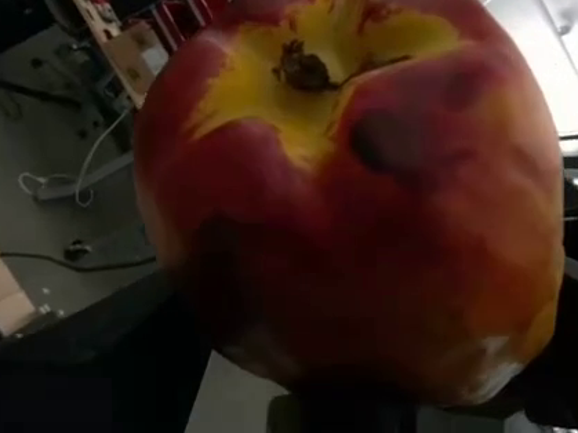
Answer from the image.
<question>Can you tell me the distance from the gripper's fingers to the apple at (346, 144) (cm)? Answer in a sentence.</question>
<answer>The apple at (346, 144) lies roughly 5.5 cm from the fingertips.</answer>
